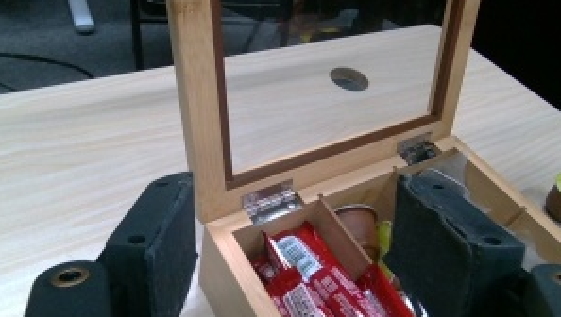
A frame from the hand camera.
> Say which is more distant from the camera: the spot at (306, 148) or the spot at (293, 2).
the spot at (306, 148)
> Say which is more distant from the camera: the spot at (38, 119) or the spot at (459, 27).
the spot at (38, 119)
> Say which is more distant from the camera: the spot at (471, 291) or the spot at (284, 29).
the spot at (284, 29)
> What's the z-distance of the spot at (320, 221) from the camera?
27.1 cm
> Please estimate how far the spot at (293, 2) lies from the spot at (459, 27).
14.4 cm
